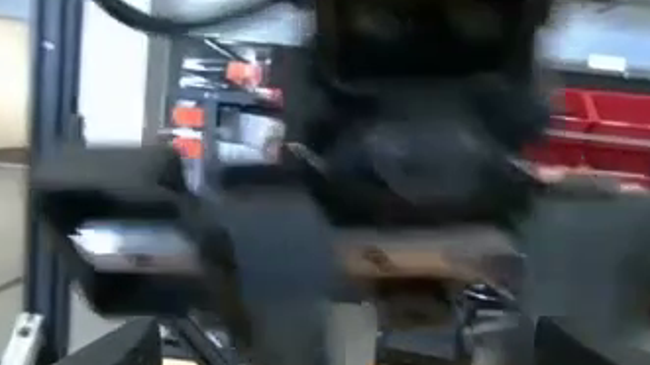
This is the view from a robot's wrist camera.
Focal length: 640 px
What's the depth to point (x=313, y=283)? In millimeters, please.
137 mm or so.

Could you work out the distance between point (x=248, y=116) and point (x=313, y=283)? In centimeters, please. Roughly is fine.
266 cm or so.

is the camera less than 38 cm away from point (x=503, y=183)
Yes.

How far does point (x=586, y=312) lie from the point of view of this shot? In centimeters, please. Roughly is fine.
Approximately 13 cm.

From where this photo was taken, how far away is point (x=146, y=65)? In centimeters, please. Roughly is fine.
Close to 411 cm.

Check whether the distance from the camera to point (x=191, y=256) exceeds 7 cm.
Yes.

